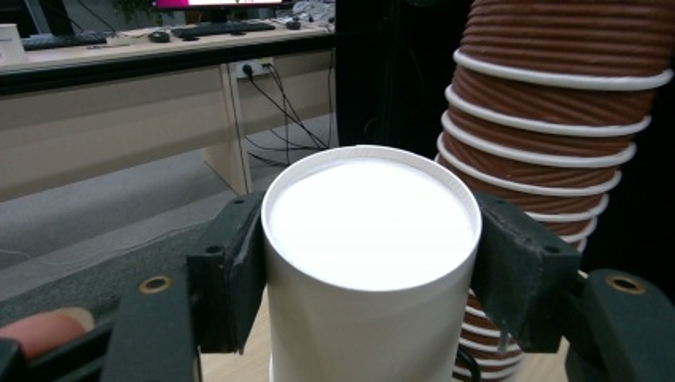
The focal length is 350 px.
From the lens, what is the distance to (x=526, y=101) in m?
0.14

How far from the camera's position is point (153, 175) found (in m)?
1.83

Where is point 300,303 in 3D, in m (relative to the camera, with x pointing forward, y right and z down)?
(0.077, -0.008, 0.025)

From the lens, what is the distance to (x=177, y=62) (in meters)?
0.82

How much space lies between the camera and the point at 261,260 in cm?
8.8

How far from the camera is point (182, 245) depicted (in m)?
1.39

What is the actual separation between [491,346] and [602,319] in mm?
176

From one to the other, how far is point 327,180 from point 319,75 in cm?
159.4

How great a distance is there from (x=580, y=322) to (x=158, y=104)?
1.43 meters

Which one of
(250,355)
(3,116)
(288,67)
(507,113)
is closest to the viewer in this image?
(507,113)

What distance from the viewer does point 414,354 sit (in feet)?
0.26

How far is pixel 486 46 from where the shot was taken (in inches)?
5.84

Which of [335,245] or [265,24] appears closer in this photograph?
[335,245]

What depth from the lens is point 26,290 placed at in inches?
46.90

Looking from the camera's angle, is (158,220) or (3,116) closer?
(3,116)

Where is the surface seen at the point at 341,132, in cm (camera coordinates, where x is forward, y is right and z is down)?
(152.9, 1.7, -26.0)

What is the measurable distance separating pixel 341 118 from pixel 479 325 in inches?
53.18

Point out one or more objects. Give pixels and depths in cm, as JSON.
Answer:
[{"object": "top white cup", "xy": [370, 239], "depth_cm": 8.1}]
